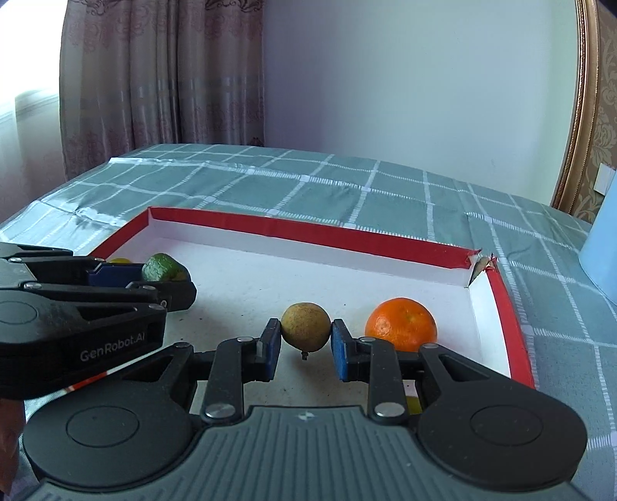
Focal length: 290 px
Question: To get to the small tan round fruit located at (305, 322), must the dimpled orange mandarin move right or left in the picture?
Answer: Left.

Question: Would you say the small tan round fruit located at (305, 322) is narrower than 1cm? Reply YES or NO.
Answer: NO.

